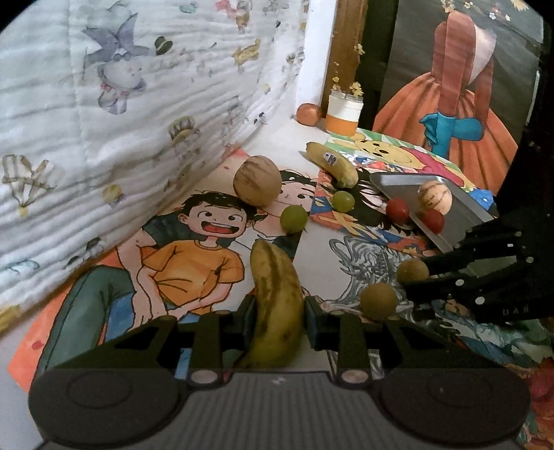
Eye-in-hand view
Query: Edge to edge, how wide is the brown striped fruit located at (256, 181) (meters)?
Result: 0.048 meters, roughly.
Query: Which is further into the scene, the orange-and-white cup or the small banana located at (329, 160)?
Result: Looks like the orange-and-white cup.
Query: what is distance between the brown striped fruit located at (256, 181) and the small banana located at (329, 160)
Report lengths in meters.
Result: Close to 0.164 meters.
